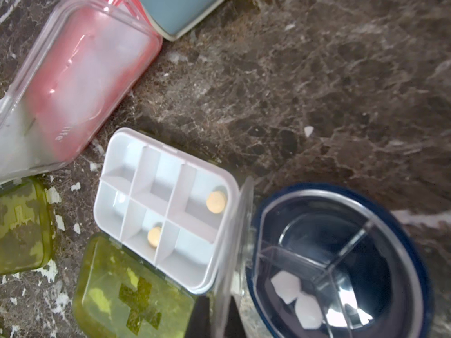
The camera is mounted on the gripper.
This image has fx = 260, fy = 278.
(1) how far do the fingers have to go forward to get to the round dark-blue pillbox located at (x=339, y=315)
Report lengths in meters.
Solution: 0.011 m.
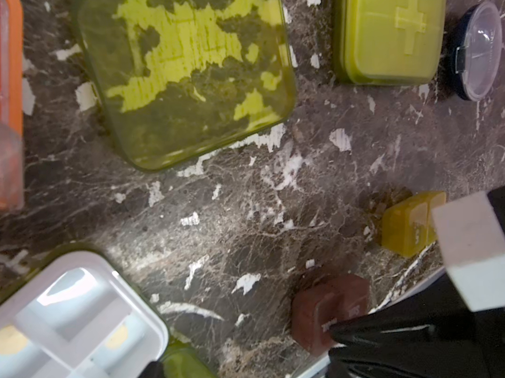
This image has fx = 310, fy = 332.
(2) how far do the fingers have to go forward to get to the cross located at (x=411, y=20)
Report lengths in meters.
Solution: 0.166 m.
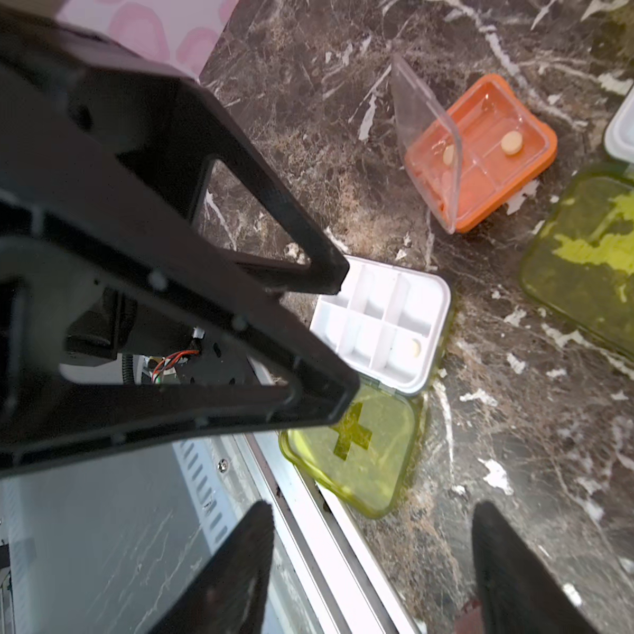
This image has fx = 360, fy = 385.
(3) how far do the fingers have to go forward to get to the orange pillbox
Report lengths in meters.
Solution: 0.164 m.
